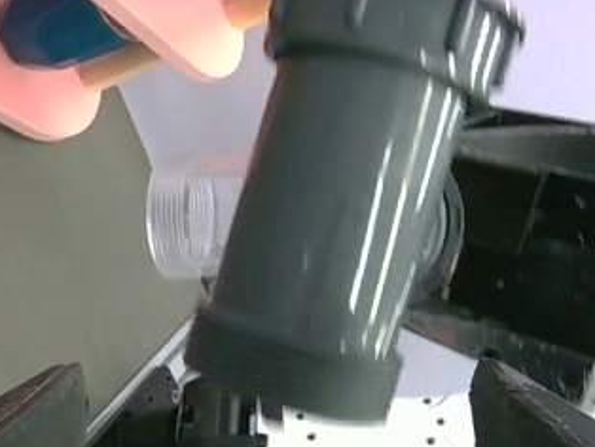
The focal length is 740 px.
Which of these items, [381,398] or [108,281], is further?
[108,281]

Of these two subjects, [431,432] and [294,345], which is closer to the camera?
[294,345]

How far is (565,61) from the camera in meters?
0.730

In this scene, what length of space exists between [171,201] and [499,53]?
16.1 cm

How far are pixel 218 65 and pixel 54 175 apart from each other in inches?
7.85

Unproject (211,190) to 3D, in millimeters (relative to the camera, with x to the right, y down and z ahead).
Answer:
(-36, -13, 306)

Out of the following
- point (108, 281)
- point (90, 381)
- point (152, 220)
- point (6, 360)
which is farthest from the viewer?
point (108, 281)

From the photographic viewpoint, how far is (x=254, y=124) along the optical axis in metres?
0.844

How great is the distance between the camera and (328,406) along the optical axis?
17.5cm

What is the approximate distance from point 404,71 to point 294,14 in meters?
0.030

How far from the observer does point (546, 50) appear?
731mm

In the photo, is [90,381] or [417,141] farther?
[90,381]

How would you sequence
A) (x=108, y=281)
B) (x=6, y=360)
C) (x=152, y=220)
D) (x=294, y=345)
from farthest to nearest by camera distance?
(x=108, y=281) > (x=6, y=360) > (x=152, y=220) > (x=294, y=345)

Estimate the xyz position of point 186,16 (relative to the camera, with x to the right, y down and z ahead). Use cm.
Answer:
(-8.8, -16.3, 59.8)

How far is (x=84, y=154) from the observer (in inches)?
29.46

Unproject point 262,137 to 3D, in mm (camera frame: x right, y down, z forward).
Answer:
(-9, -21, 188)

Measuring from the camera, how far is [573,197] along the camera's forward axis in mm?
326

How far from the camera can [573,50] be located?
725 millimetres

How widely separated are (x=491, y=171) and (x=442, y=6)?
0.172m

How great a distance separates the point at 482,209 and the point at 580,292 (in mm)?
57

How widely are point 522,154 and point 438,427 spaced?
1.241ft

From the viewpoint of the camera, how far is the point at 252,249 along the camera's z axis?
181 millimetres

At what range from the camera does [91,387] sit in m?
0.674
